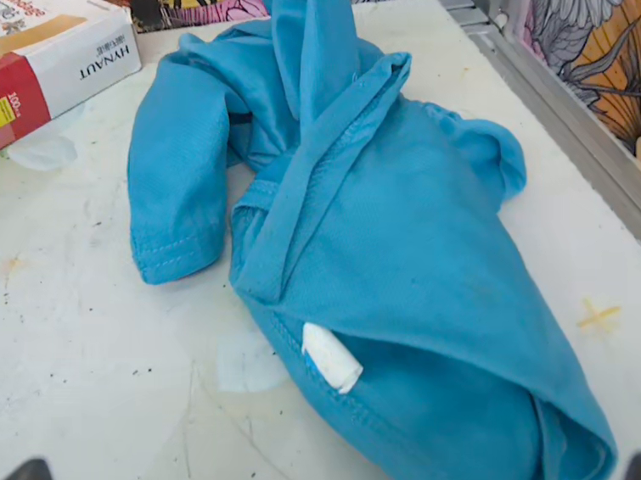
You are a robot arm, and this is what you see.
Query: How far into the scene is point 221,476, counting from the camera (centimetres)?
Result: 22.5 centimetres
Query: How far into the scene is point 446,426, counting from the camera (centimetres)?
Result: 19.8 centimetres
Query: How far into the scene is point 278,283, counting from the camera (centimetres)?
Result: 22.1 centimetres
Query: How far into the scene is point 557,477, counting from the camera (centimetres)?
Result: 20.4 centimetres
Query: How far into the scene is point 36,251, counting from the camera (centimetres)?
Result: 29.9 centimetres
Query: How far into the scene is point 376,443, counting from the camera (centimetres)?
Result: 20.2 centimetres
